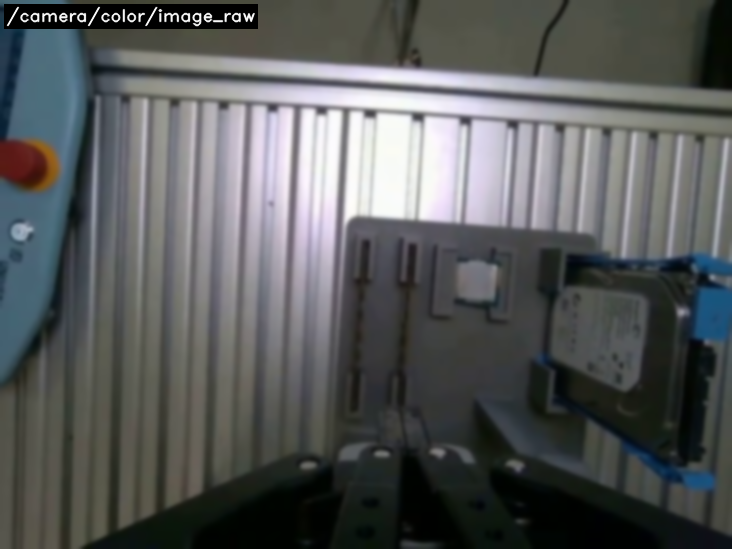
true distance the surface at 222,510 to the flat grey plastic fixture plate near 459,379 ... 12.1 in
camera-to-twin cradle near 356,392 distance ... 14.0 in
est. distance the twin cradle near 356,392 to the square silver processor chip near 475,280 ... 5.1 in
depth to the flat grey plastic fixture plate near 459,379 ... 14.7 in
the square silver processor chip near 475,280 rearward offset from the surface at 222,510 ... 10.8 in
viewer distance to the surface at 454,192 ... 14.6 in
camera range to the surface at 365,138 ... 14.5 in
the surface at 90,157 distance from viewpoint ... 14.3 in
